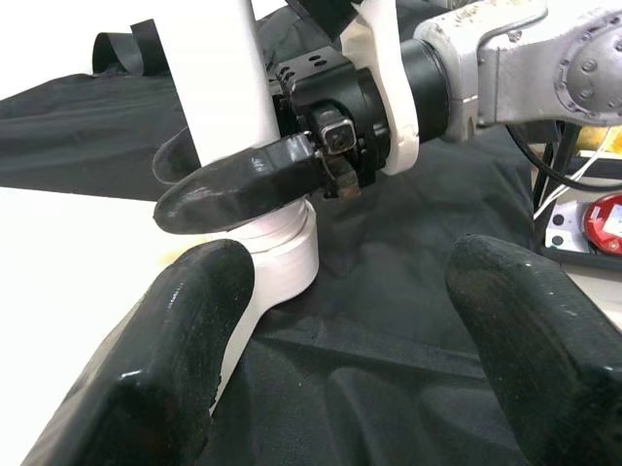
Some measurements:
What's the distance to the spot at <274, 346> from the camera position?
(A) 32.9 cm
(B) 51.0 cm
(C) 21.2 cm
C
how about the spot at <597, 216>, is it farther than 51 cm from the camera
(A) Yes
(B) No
A
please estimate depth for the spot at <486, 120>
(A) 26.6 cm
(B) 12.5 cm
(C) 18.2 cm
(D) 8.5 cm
C
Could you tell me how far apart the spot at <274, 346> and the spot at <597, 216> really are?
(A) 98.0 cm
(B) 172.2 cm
A
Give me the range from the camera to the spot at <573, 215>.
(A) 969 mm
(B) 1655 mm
A
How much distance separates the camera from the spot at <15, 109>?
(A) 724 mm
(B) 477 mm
B
